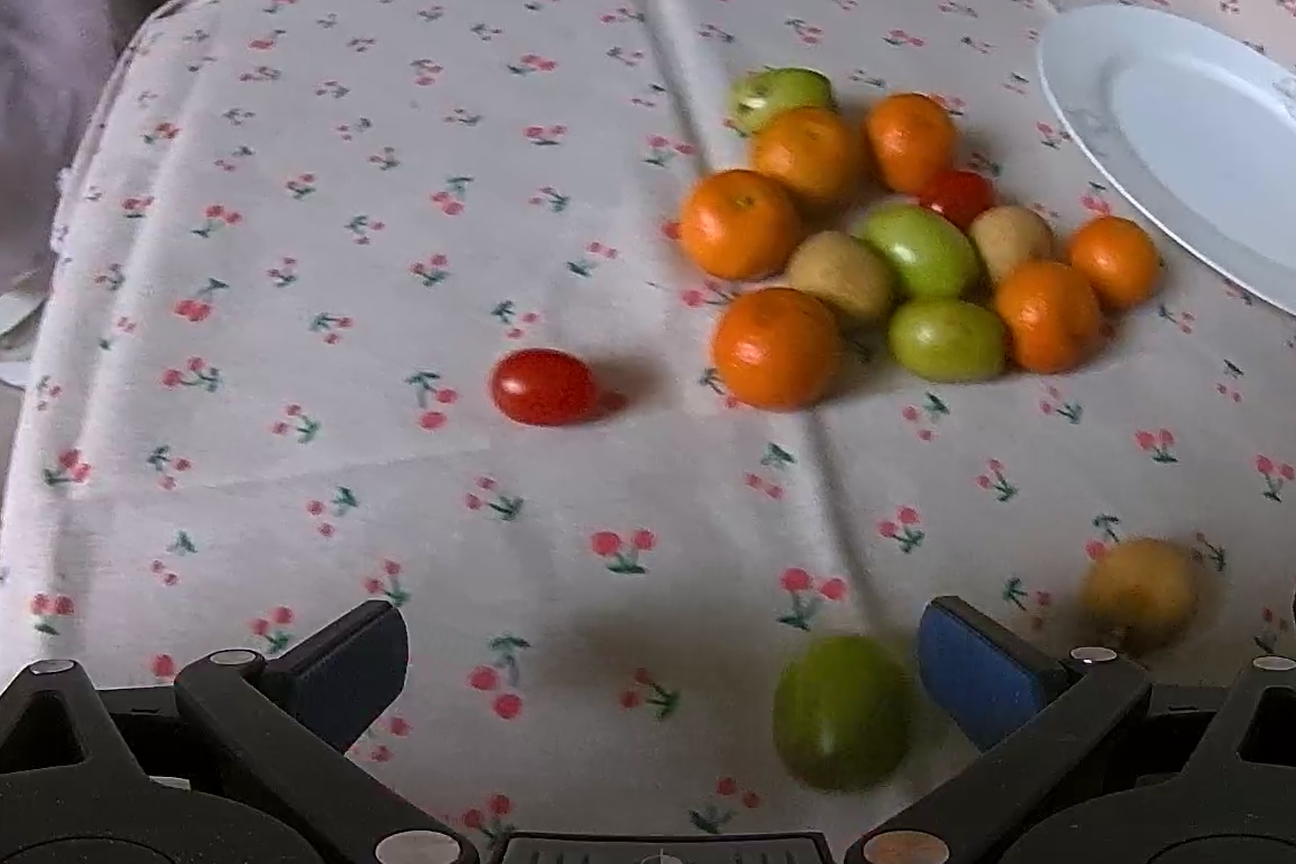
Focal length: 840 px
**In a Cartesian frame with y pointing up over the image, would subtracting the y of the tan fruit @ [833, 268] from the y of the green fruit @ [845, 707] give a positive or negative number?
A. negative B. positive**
A. negative

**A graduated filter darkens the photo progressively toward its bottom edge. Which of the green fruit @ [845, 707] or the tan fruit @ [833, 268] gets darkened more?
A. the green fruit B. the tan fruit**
A. the green fruit

